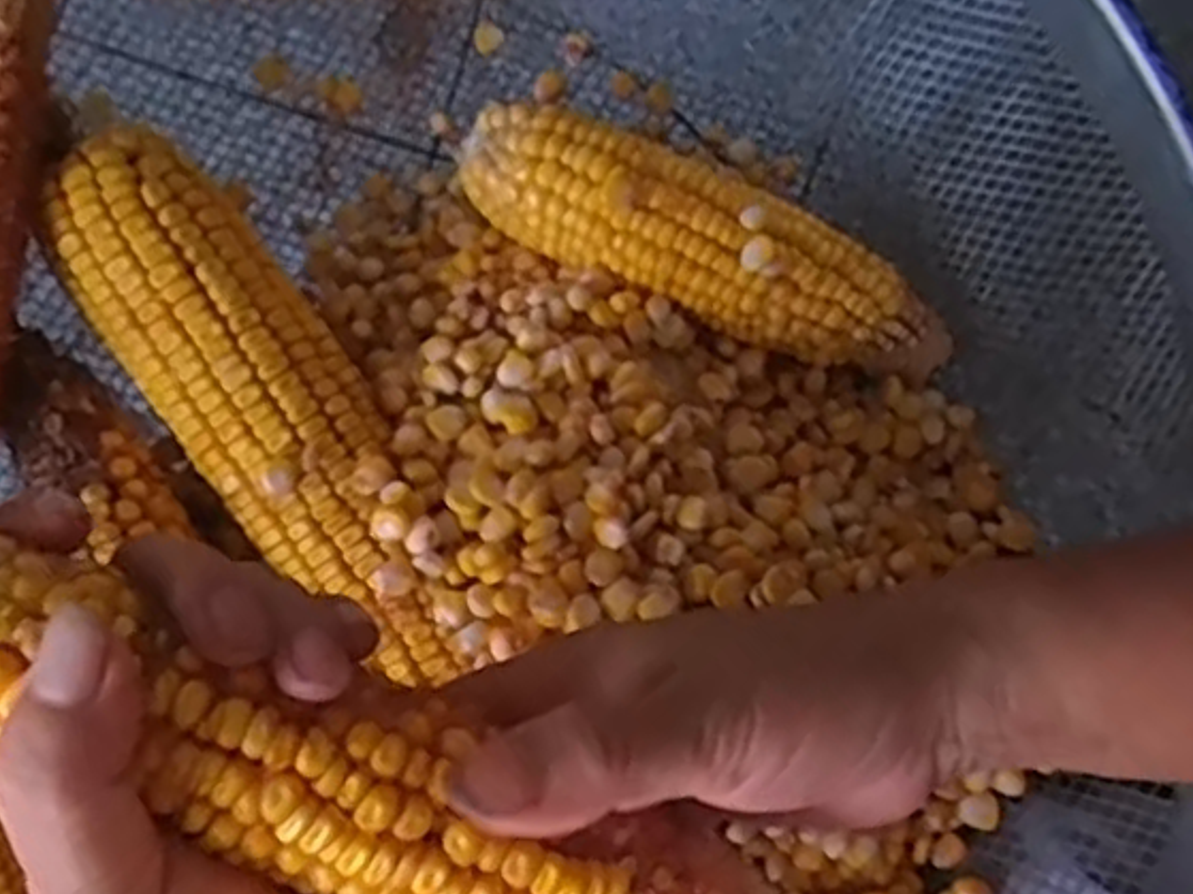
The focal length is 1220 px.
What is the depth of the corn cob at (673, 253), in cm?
37.9
